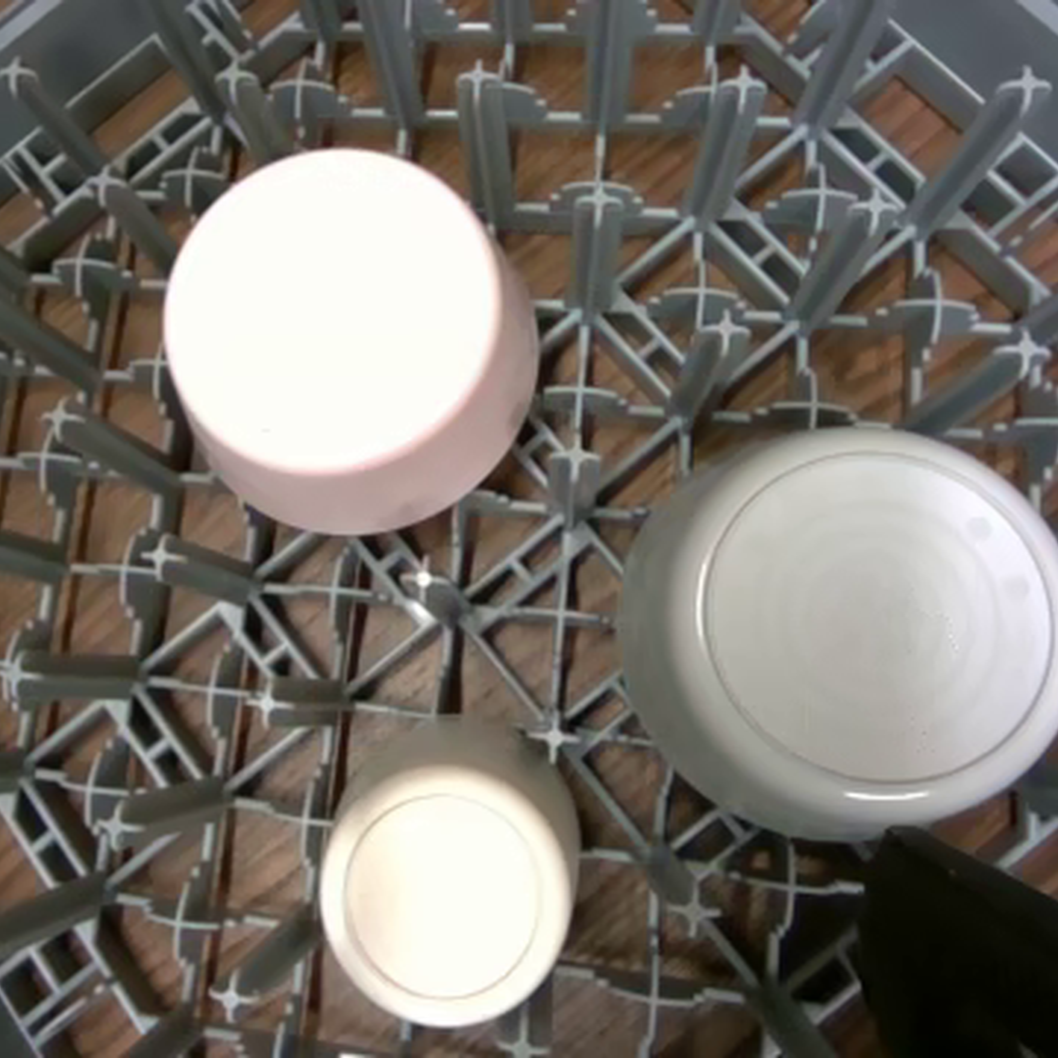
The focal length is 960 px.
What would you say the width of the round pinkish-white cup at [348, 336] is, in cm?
10.3 centimetres
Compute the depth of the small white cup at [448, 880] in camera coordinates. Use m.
0.215 metres
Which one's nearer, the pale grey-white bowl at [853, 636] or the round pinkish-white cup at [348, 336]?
the pale grey-white bowl
